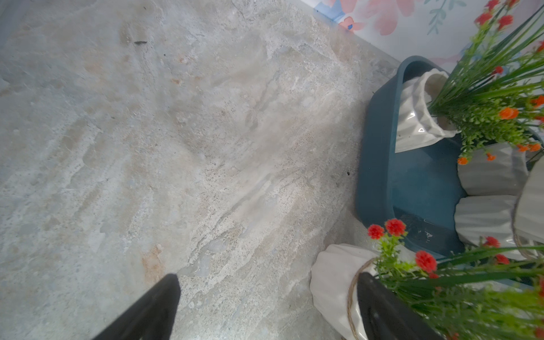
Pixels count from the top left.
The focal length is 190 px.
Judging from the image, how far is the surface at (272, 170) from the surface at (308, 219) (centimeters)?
7.7
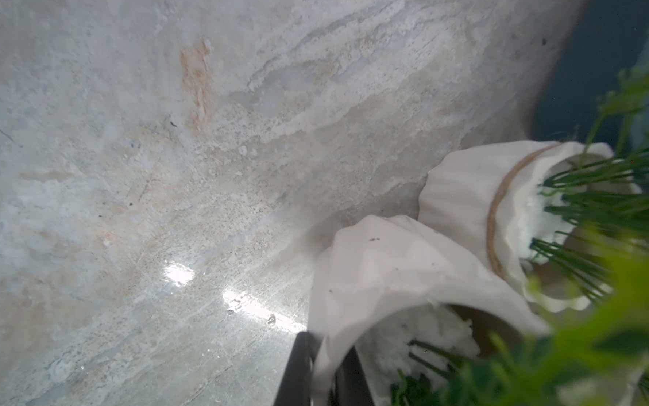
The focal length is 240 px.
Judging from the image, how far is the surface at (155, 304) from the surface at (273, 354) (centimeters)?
9.3
